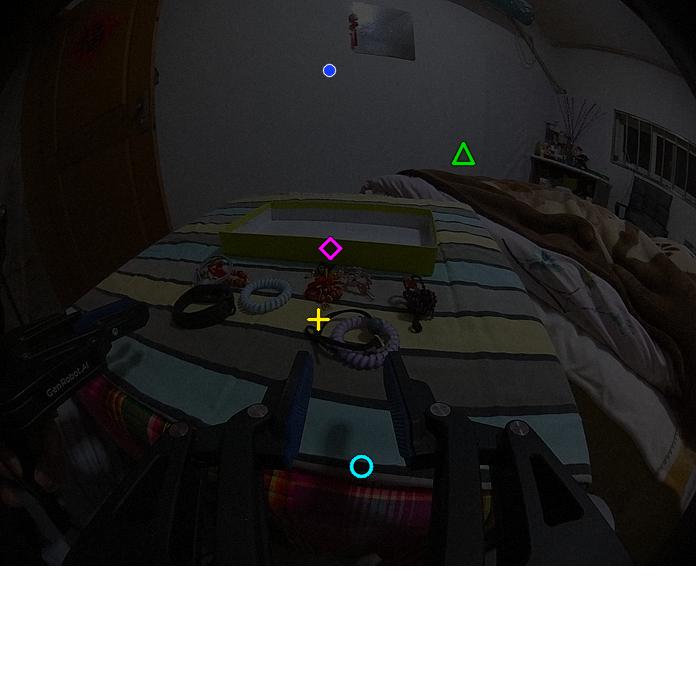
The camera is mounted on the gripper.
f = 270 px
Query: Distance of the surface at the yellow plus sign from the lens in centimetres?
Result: 22.7 centimeters
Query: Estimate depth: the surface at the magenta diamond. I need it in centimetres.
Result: 29.7 centimeters
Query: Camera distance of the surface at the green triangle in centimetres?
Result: 156.7 centimeters
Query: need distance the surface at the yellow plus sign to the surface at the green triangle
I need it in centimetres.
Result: 187.2 centimeters
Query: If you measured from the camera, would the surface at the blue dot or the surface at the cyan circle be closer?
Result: The surface at the cyan circle
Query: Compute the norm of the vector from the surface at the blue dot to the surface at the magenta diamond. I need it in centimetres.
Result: 138.2 centimeters
